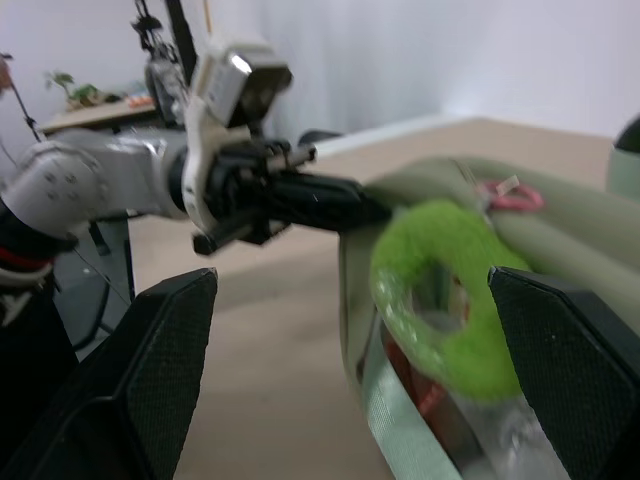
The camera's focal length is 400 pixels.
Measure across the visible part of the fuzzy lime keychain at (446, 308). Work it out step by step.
Physical span ≈ 6.1 cm
Endpoints: (442, 384), (453, 203)
Apparent span = √((453 − 442)² + (384 − 203)²) = 181 px
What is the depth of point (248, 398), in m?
0.268
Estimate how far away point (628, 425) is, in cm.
5.8
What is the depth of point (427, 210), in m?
0.142
